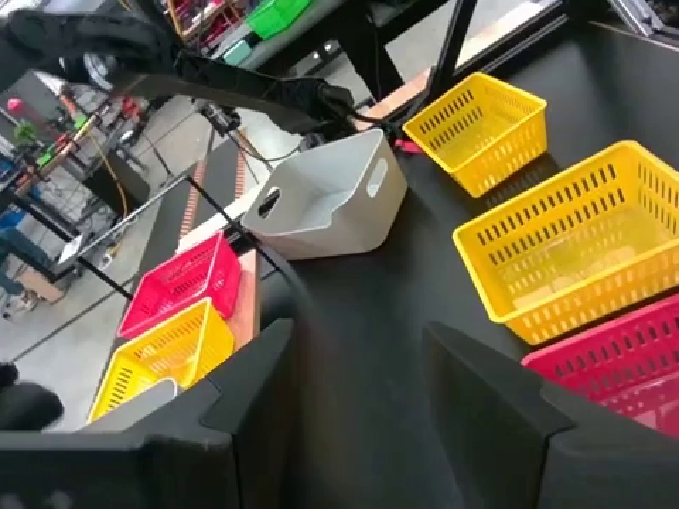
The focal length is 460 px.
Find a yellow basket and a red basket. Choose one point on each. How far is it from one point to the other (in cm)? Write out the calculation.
Yellow basket: at (478, 132), depth ≈ 57.1 cm
Red basket: at (187, 270), depth ≈ 62.6 cm
Gap in the image plane ≈ 41.7 cm
Depth gap = 62.6 − 57.1 = 5.5 cm
Total distance = √(gap in the image plane² + depth gap²) = √(41.7² + 5.5²) = 42.1 cm
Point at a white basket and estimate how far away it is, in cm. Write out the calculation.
Location: (337, 185)
Opposite edges: (249, 229), (404, 179)
Apparent size = √((404 − 249)² + (229 − 179)²) = 163 px
Physical size ≈ 21.9 cm
Depth = focal length × physical size ÷ apparent size = 460 × 21.9 ÷ 163 = 61.8 cm
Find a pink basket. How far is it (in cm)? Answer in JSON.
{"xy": [668, 365], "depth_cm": 27.5}
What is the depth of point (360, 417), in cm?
40.3
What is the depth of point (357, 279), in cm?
53.1
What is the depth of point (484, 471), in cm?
7.5
